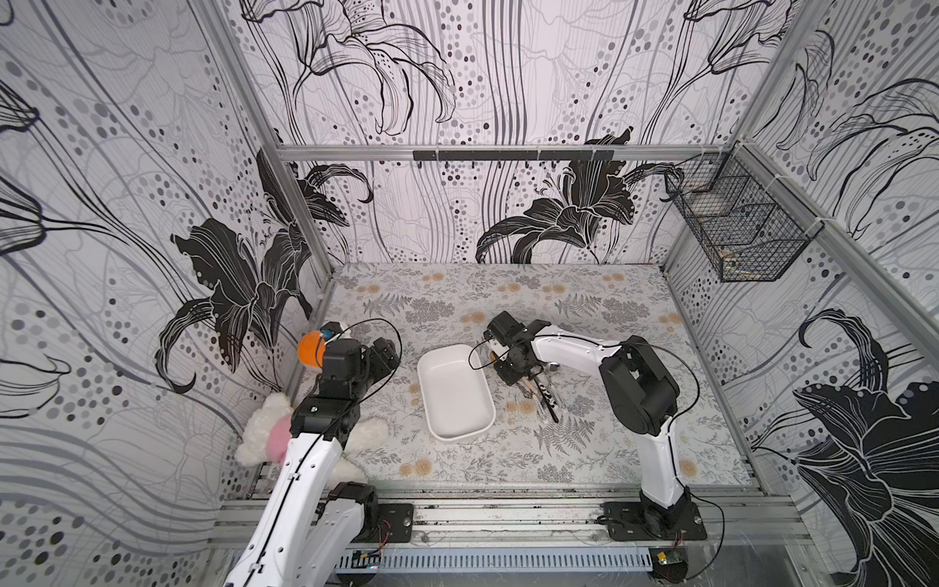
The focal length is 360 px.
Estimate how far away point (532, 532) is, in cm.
74.1
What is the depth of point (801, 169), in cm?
76.0
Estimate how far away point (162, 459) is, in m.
0.636
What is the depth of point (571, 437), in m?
0.870
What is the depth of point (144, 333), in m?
0.594
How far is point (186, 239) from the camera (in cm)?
67.2
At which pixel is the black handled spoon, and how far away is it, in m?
(554, 416), 0.900 m
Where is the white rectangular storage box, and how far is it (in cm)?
(457, 393), 94.0 cm
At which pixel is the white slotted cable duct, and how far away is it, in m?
(502, 557), 0.718 m
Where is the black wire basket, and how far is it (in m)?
(740, 213), 0.911 m
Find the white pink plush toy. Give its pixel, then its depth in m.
(270, 428), 0.785 m
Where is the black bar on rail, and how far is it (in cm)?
(418, 155), 92.3 cm
